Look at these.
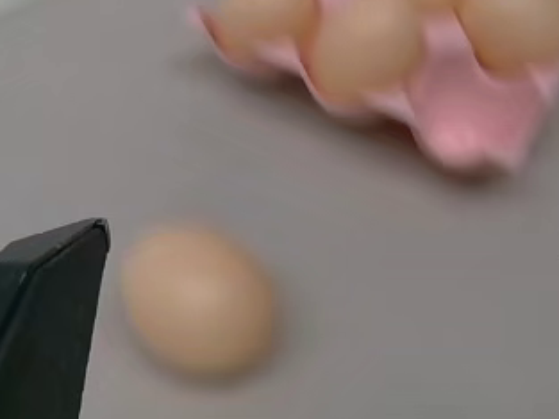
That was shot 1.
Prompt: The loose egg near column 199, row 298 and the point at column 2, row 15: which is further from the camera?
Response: point at column 2, row 15

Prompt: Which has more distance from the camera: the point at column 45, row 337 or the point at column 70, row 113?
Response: point at column 70, row 113

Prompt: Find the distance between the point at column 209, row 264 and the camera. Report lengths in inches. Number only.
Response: 7.5

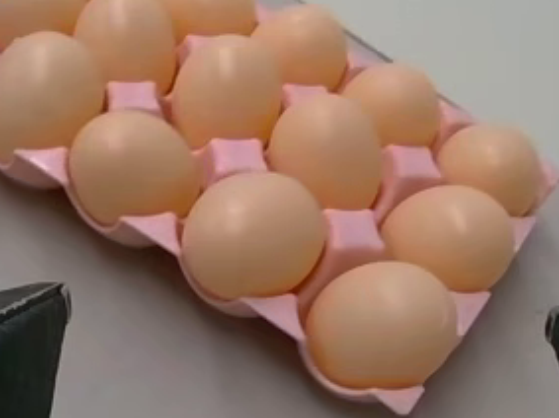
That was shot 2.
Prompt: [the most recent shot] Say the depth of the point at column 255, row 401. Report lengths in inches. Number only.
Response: 9.5

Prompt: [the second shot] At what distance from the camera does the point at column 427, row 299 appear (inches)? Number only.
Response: 8.8

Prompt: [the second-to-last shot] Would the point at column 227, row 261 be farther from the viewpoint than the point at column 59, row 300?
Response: yes

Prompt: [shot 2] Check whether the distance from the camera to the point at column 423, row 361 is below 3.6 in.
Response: no

